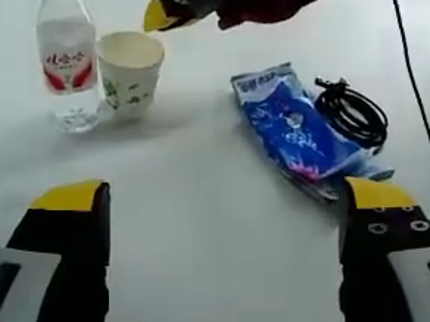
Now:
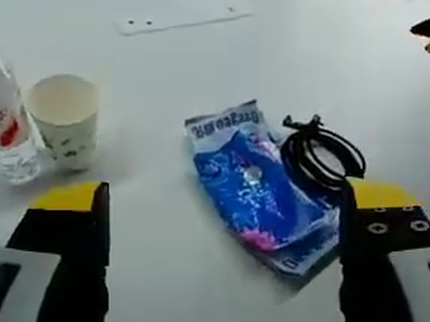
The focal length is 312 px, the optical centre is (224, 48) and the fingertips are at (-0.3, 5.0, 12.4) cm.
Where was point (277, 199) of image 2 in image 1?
[316, 140]
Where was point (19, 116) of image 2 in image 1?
[94, 60]
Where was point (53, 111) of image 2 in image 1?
[125, 56]
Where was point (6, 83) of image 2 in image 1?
[87, 26]
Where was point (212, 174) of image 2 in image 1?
[260, 119]
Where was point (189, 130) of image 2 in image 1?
[235, 85]
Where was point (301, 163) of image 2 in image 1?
[333, 116]
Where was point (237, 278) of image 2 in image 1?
[285, 209]
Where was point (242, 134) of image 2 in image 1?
[285, 85]
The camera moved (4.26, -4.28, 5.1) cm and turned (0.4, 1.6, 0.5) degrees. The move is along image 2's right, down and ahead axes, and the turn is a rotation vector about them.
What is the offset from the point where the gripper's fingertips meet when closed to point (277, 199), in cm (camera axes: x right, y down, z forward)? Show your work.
In image 1: (316, 140)
Lens distortion: too large to triangulate
Depth ≈ 26.5 cm
Right of the camera ≈ 5.0 cm
Down from the camera ≈ 14.2 cm
From the fingertips = (right, down, depth) − fingertips = (5.0, 14.2, 26.5) − (-0.3, 5.0, 12.4) = (5.3, 9.2, 14.1) cm
Between the fingers? no
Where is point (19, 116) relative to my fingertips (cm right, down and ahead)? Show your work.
In image 1: (94, 60)
Lens distortion: too large to triangulate
Depth ≈ 21.3 cm
Right of the camera ≈ -16.9 cm
Down from the camera ≈ 5.7 cm
From the fingertips = (right, down, depth) − fingertips = (-16.9, 5.7, 21.3) − (-0.3, 5.0, 12.4) = (-16.6, 0.7, 8.9) cm
Between the fingers? no
